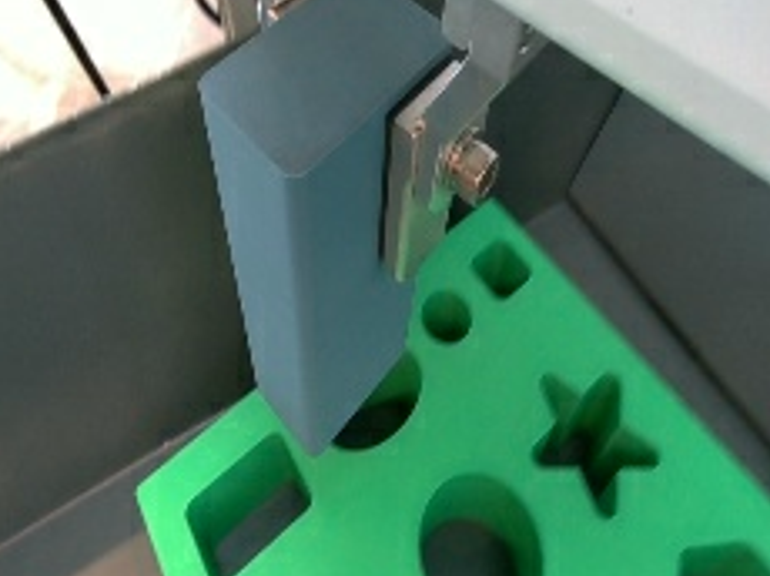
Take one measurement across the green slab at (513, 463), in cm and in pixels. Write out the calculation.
Physical size: about 26.0 cm
Opposite edges: (169, 463), (734, 463)
Apparent size = 734 - 169 = 565 px
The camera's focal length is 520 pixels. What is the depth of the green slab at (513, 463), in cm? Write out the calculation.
Distance from the camera = focal length * physical size / apparent size = 520 * 26.0 / 565 = 23.9 cm
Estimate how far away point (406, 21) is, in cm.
12.2
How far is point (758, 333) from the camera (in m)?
0.284
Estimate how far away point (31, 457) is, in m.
0.278
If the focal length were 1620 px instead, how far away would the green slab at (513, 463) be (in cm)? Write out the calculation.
Distance from the camera = focal length * physical size / apparent size = 1620 * 26.0 / 565 = 74.5 cm
